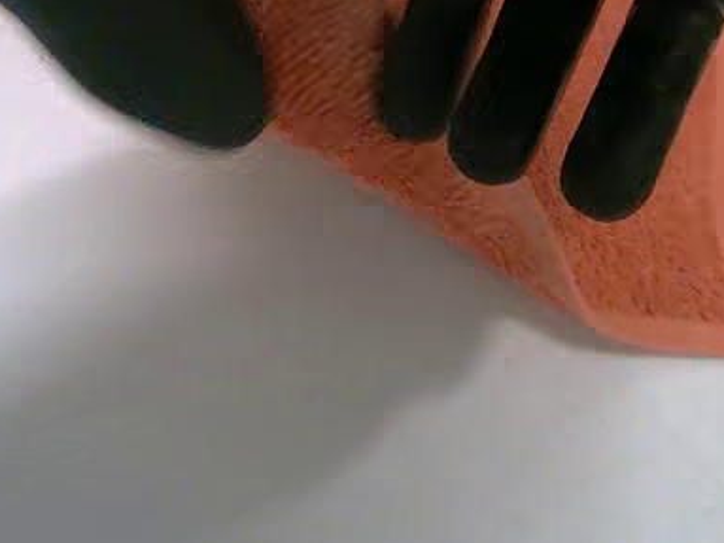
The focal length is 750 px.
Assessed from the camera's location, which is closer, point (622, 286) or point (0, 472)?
point (0, 472)

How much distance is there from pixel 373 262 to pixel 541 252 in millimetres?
46

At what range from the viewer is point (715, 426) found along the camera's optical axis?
0.659ft

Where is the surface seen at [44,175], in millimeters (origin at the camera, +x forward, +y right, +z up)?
(176, -75, 23)

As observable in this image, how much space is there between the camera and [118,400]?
0.159m

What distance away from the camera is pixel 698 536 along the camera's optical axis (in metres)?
0.183

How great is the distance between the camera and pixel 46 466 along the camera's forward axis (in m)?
0.150

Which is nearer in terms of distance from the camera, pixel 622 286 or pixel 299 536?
pixel 299 536

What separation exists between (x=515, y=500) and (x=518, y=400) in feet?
0.077

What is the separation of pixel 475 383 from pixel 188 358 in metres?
0.068

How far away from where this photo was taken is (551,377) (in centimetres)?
18.9

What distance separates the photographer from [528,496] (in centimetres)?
17.3

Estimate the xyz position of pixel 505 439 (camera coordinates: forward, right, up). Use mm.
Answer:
(178, 34, -39)

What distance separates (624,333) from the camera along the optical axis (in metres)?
0.205

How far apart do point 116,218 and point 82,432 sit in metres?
0.049

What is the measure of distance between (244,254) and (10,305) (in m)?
0.052

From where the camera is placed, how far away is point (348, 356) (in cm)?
17.6

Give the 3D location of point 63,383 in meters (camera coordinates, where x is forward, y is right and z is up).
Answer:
(0.157, -0.061, -0.023)

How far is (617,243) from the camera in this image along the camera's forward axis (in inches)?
8.66
